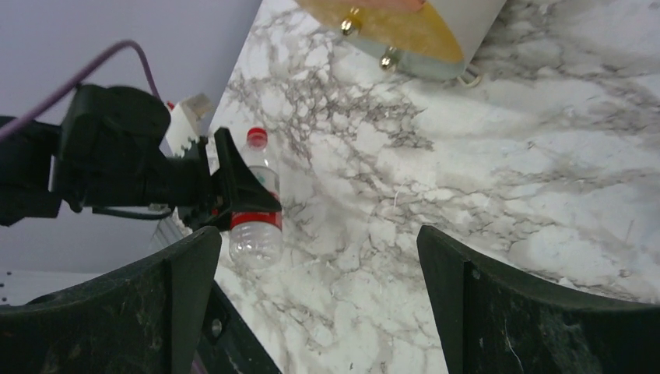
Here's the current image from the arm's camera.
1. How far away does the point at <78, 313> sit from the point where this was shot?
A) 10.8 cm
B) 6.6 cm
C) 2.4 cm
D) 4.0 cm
B)
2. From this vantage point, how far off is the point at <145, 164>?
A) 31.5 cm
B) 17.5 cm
A)
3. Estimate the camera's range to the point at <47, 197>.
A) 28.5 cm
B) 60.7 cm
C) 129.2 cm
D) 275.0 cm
A)
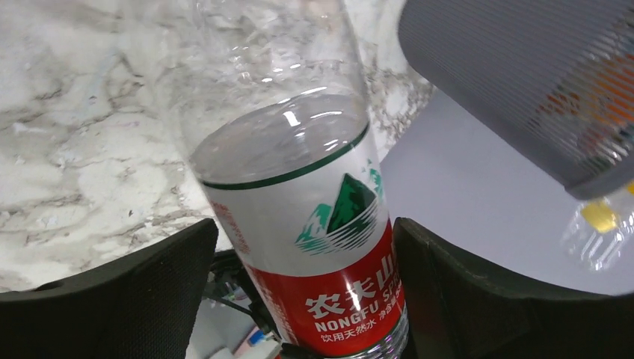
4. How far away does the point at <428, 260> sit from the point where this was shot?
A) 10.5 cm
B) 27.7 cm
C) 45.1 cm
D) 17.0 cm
A)
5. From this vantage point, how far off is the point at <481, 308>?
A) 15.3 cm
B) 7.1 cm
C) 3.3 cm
B)
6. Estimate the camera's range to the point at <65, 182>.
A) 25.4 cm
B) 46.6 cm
A)
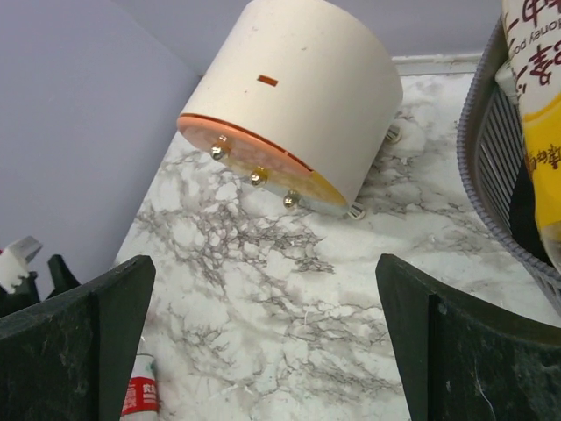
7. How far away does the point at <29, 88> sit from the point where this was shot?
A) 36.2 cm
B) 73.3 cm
B)
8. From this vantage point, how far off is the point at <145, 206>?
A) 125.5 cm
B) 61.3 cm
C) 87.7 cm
C)
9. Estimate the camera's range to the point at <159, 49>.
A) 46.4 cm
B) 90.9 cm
B)
